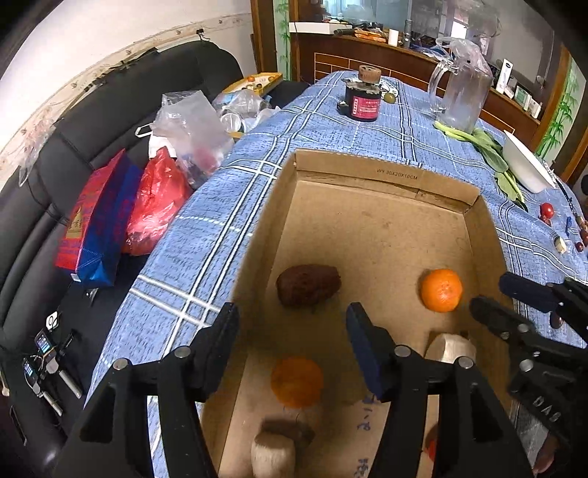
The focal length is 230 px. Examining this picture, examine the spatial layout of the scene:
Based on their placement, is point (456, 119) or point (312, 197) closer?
point (312, 197)

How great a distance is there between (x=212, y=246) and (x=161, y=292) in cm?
5.7

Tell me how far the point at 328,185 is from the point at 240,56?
1.32m

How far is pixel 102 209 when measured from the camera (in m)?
0.38

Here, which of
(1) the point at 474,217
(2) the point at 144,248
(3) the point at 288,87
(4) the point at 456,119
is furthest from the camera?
(3) the point at 288,87

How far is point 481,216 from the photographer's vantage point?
17.0 centimetres

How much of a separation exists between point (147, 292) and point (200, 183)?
526 mm

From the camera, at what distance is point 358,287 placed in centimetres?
16.4

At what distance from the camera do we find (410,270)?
16.9 centimetres

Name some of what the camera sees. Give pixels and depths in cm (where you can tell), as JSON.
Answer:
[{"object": "dark jar", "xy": [362, 103], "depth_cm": 27.6}, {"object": "blue plaid tablecloth", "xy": [206, 235], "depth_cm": 18.4}, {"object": "shallow cardboard box", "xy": [382, 172], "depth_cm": 19.5}, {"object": "glass pitcher", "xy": [461, 96]}, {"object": "dark brown wrinkled fruit", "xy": [307, 286], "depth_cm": 14.4}, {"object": "bright orange", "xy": [441, 290], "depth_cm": 13.7}]

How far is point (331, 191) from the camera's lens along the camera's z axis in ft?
0.71

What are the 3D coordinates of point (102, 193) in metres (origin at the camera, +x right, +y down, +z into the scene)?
(-0.441, -0.126, 0.374)

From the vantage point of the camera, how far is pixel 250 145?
0.25m

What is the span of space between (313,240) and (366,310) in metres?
0.07

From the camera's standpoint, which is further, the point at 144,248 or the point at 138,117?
the point at 138,117

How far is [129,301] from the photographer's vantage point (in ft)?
0.51

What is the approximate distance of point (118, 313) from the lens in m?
0.15

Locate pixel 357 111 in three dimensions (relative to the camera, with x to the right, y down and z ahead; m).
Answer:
(0.098, -0.209, 0.291)
